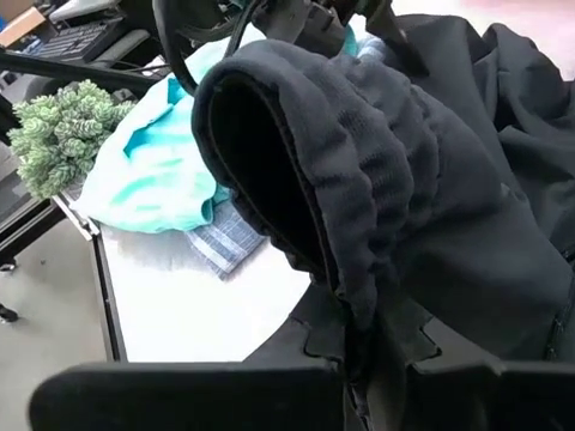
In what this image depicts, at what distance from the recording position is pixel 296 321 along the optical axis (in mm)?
71

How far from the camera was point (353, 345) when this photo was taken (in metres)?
0.084

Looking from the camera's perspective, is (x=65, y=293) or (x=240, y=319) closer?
(x=240, y=319)

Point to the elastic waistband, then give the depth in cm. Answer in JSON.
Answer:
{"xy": [345, 301], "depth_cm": 8.0}

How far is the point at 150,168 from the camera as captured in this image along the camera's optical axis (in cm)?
38.2

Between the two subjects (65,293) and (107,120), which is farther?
(65,293)

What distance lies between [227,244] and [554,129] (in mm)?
265

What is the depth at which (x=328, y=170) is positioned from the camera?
8.0cm

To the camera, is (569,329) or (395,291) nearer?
(395,291)

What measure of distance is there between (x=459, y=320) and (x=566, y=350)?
85 mm

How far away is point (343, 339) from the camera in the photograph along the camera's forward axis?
0.213 feet

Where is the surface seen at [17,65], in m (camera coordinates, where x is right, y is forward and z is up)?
(-0.310, 0.462, 0.173)

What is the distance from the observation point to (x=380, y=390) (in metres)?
0.075

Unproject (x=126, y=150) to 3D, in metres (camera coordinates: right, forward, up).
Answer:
(-0.162, 0.400, 0.066)

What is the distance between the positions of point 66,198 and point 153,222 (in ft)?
0.623

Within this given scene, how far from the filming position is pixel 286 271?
316 mm

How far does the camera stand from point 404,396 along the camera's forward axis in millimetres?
61
